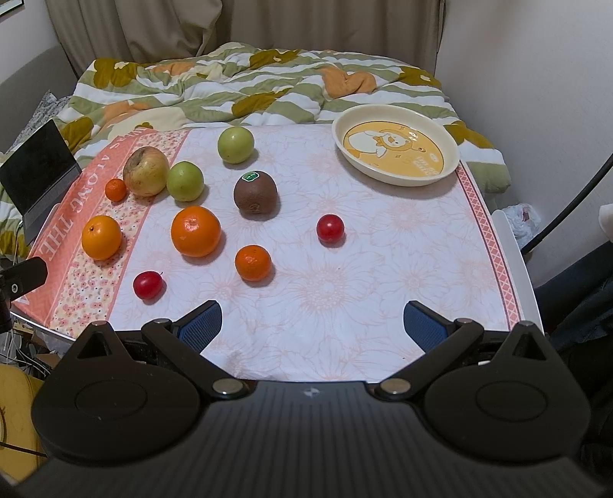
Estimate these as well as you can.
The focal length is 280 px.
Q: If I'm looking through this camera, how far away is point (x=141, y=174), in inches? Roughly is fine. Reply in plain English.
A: Along the camera's viewing axis, point (x=141, y=174) is 13 in out.
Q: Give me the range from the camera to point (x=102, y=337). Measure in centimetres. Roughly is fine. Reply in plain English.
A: From the lens, point (x=102, y=337) is about 7 cm away.
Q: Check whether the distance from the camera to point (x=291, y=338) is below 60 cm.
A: yes
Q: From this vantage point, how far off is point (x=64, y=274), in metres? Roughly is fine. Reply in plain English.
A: Point (x=64, y=274) sits 0.29 m from the camera.
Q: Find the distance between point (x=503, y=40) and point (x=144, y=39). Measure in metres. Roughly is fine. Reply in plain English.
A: The direct distance between point (x=503, y=40) and point (x=144, y=39) works out to 1.62 m.
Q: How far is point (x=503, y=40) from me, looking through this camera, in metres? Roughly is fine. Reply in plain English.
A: From the viewpoint of this photo, point (x=503, y=40) is 0.65 m away.
